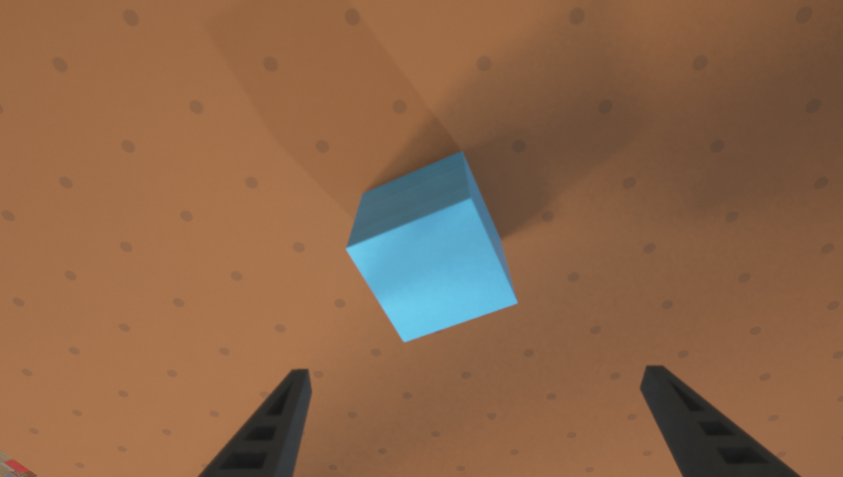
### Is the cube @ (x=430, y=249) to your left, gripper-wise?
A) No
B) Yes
B) Yes

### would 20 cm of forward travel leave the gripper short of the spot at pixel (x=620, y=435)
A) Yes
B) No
B) No

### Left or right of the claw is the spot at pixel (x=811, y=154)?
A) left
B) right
B) right

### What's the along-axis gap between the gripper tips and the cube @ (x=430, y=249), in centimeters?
3.0 cm

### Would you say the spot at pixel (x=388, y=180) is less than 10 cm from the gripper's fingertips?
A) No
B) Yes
B) Yes

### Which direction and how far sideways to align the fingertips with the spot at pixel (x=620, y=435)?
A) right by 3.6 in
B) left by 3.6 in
A) right by 3.6 in

